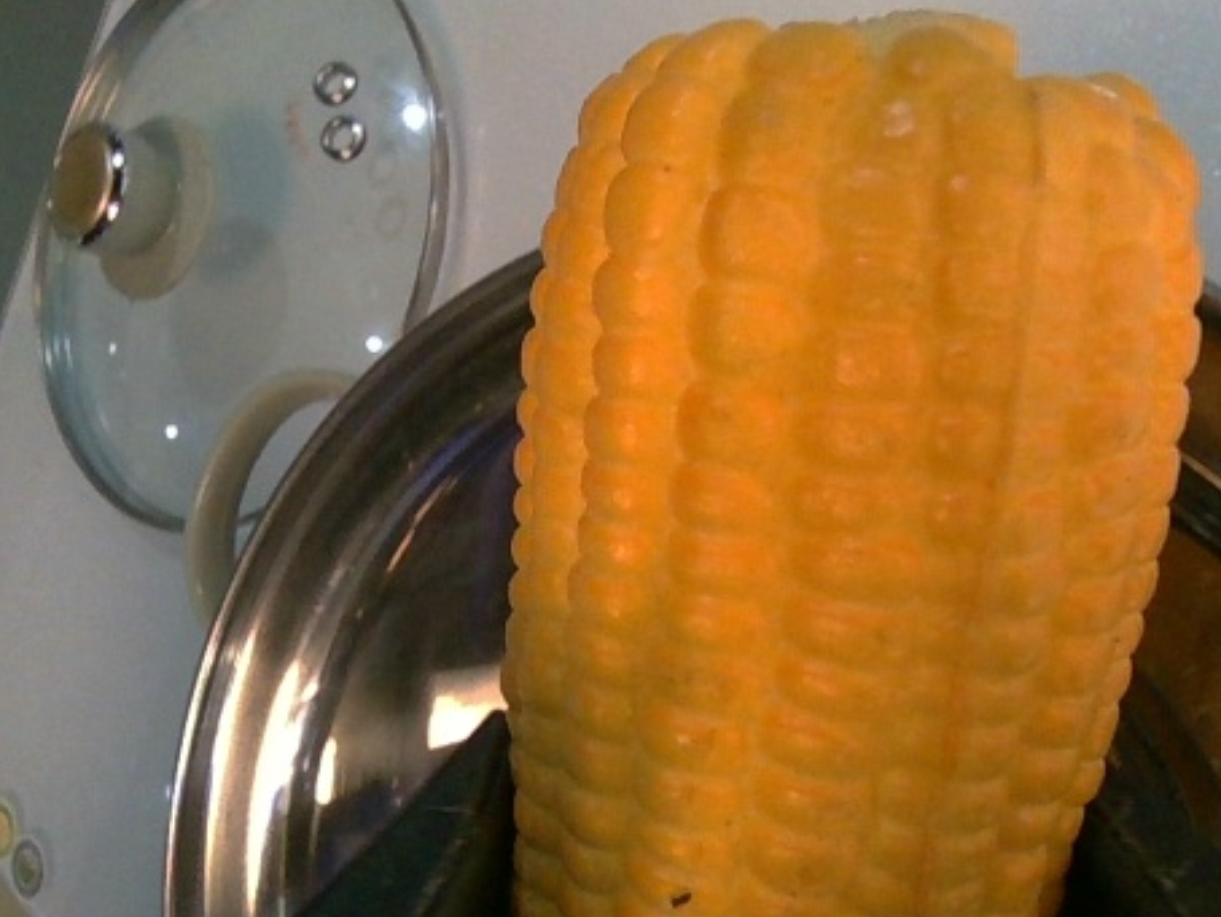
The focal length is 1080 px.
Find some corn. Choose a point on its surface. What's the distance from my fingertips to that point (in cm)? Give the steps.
Where the fingertips would meet: pixel (770, 756), depth ≈ 10.0 cm
Corn: pixel (861, 348), depth ≈ 7.1 cm
Ahead = object depth - fingertip depth = 7.1 - 10.0 = -2.9 cm
Right of the fingertips ≈ 0.4 cm
Down from the fingertips ≈ -3.4 cm
Total distance = sqrt(ahead^2 + right^2 + down^2) = sqrt((-2.9)^2 + 0.4^2 + (-3.4)^2) = 4.5 cm
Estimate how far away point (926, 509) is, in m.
0.072
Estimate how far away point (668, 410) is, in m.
0.075
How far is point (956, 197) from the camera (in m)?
0.069
